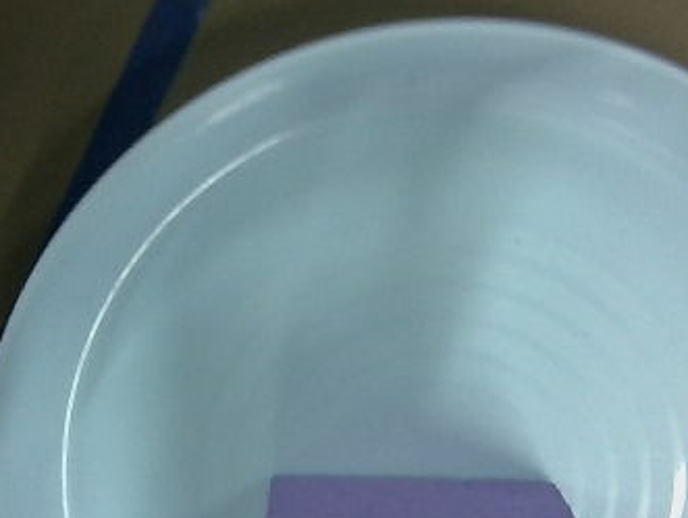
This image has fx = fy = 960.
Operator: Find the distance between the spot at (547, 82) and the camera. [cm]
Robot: 19.2
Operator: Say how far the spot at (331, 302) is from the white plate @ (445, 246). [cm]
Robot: 2.6
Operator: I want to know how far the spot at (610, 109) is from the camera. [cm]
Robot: 19.3
